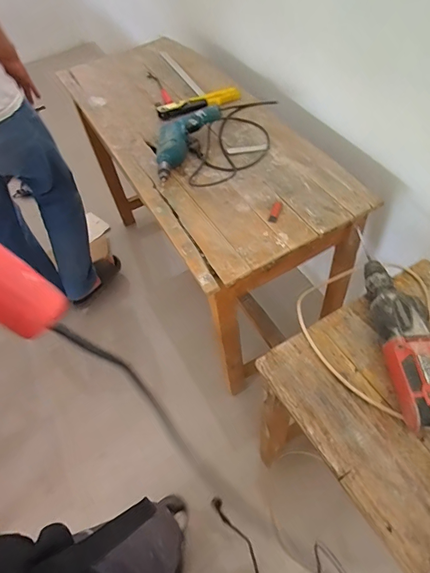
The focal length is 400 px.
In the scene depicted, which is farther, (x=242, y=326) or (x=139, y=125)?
(x=242, y=326)

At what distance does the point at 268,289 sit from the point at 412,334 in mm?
844

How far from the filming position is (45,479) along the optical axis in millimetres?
1329

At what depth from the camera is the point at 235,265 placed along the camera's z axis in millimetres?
839

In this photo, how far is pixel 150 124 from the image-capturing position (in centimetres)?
116.3

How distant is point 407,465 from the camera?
62.5cm

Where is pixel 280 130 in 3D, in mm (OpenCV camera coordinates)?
(179, -427, 1090)

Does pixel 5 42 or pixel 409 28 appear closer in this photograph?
pixel 5 42

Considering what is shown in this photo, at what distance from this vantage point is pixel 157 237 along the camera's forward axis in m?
2.10

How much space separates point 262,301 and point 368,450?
0.90 metres

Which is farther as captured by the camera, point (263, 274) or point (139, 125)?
point (139, 125)

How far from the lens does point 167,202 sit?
3.184 feet

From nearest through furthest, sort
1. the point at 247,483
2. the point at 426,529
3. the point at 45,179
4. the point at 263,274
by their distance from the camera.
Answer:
1. the point at 426,529
2. the point at 263,274
3. the point at 45,179
4. the point at 247,483

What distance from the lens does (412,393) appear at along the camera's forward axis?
62.2cm

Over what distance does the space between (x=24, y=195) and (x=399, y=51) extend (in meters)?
1.83

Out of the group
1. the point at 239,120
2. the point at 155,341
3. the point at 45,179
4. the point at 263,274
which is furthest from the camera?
the point at 155,341

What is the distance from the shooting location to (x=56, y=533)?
1.628ft

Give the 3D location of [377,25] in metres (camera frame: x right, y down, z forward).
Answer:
(0.497, -0.798, 1.218)

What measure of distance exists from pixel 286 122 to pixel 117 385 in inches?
44.78

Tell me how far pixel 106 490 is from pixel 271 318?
830 millimetres

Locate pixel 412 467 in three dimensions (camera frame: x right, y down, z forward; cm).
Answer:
(30.8, 28.3, 62.2)

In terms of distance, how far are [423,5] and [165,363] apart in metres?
1.44

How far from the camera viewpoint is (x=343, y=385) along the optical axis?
0.70 m
